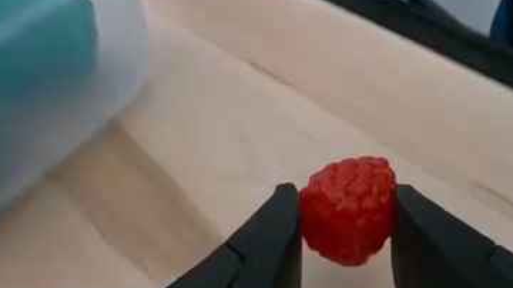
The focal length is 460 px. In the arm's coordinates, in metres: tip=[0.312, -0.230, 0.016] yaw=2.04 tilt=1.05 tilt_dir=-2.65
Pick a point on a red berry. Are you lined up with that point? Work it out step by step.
Red berry: pixel (348, 208)
Spot straight below the gripper: (353, 209)
Error right in the picture ≈ -0.002 m
Error up in the picture ≈ -0.006 m
Picture right, in the arm's axes = (cos(yaw), sin(yaw)) = (cos(2.04), sin(2.04)) = (-0.452, 0.892)
Picture up, in the arm's axes = (-sin(yaw), cos(yaw)) = (-0.892, -0.452)
Move = error right × picture right + error up × picture up = -0.002 × (-0.452, 0.892) + (-0.006) × (-0.892, -0.452) = (0.006, 0.001) m
Goal = tip + move = (0.312, -0.230) + (0.006, 0.001) = (0.318, -0.229) m
Length of the move = √(0.006² + 0.001²) = 0.006 m
Lined up (within 0.02 m)? 0.006 < 0.02, so yes
